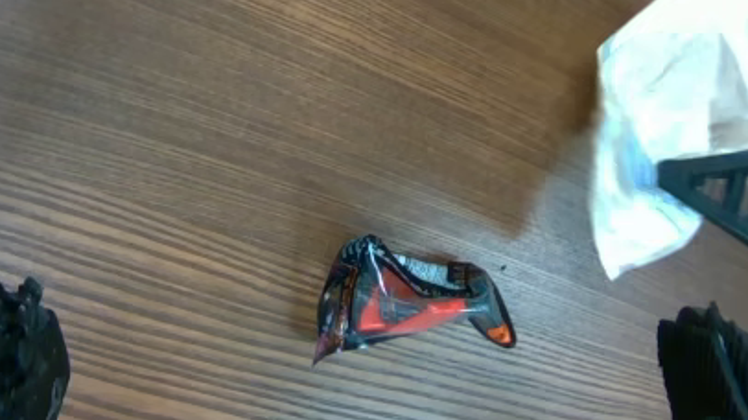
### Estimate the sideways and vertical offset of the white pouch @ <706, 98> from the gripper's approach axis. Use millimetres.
198 mm to the right / 65 mm down

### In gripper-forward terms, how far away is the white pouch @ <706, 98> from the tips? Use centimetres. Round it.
Around 25 cm

